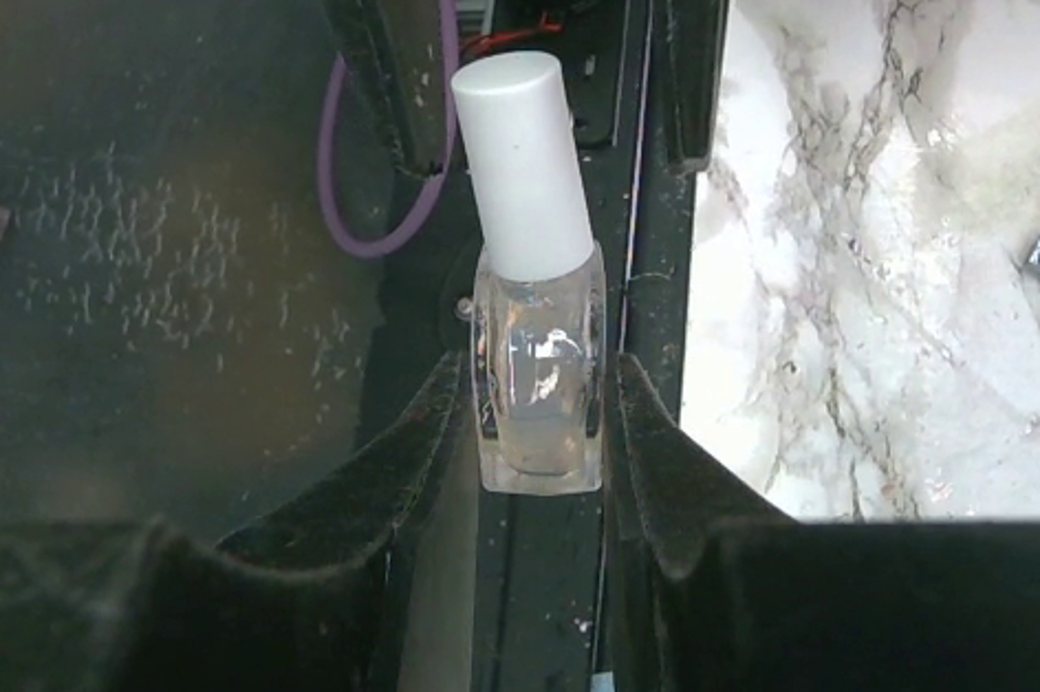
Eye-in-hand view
Could you tell me how long the white cap is in the real world? Measure in m. Answer in JSON. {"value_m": 0.033}
For a two-finger grasp, how wide is the white cap? Measure in m. Answer in JSON. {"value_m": 0.015}
What distance separates the white cap from the camera? Measure in m. Answer in JSON. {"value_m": 0.118}
